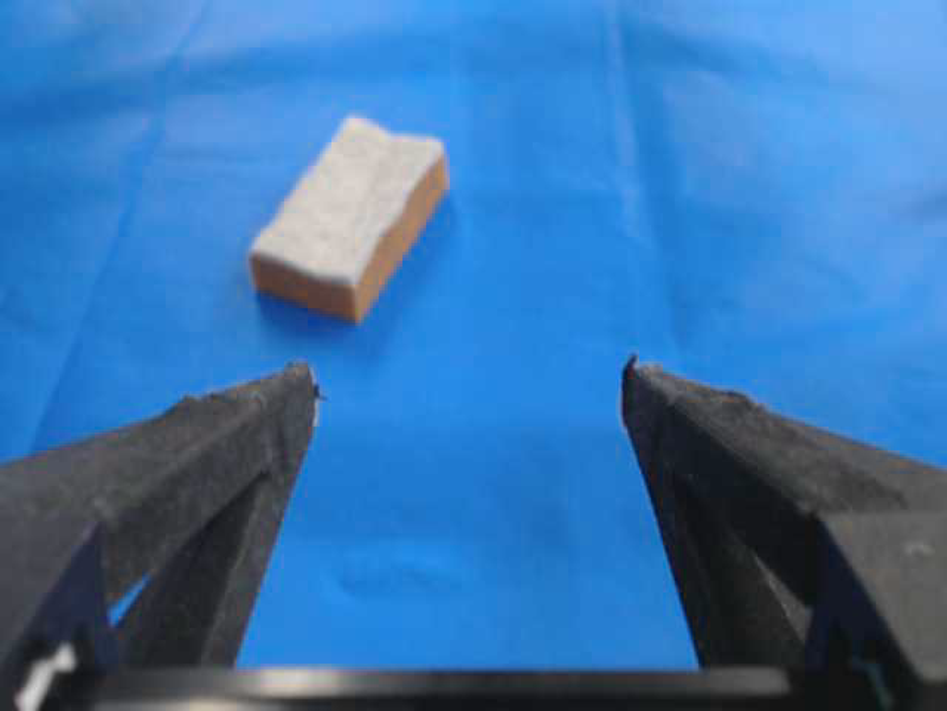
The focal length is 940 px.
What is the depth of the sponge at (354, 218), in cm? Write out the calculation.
Real size ≈ 6.1 cm
Endpoints: (299, 182), (405, 253)
Apparent size = √((405 − 299)² + (253 − 182)²) = 128 px
Depth = focal length × real size / apparent size = 940 × 6.1 / 128 = 44.8 cm
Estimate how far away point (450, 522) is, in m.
0.37
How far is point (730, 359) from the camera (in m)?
0.42
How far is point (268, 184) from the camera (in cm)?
49.9
